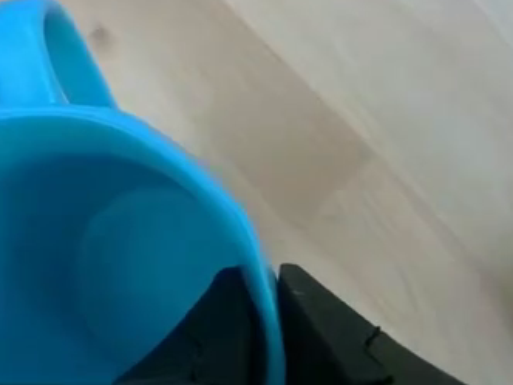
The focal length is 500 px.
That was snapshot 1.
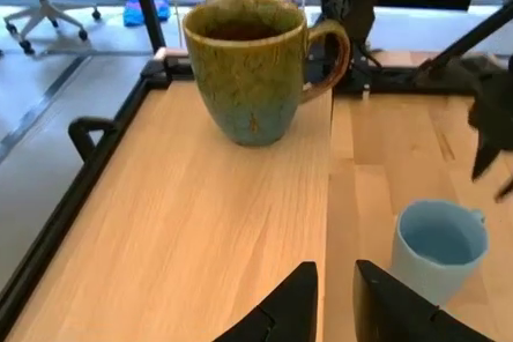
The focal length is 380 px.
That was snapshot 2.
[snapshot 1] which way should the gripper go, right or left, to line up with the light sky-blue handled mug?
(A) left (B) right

A

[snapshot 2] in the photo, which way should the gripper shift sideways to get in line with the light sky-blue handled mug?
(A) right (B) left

A

